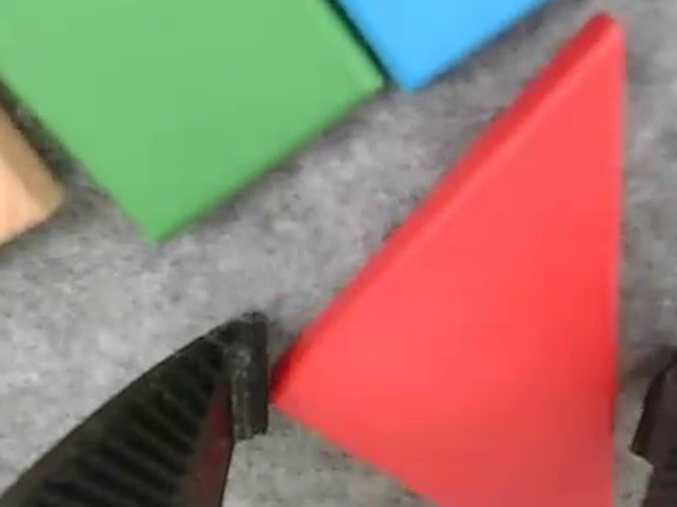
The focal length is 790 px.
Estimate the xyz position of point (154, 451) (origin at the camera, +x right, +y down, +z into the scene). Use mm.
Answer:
(-22, 24, 98)

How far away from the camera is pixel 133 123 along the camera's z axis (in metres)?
0.097

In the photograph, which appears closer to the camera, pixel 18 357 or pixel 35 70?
pixel 35 70

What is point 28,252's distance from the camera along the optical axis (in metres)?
0.113

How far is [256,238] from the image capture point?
0.116 meters

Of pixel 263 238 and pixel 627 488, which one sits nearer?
pixel 263 238

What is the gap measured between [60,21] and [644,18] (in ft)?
0.242

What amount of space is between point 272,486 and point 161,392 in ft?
0.149

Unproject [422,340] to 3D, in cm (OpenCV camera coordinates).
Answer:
(1.2, 1.3, 11.8)

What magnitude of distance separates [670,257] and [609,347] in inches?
0.69

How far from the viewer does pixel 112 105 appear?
9.5 cm

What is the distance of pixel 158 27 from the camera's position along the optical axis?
0.296 feet

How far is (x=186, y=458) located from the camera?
0.098 metres

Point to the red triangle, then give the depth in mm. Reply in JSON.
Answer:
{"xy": [511, 301], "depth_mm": 116}

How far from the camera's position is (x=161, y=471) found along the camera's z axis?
94mm

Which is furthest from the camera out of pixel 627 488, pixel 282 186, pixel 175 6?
pixel 627 488

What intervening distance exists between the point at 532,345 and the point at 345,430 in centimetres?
3.1

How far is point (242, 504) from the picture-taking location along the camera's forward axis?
5.68 inches
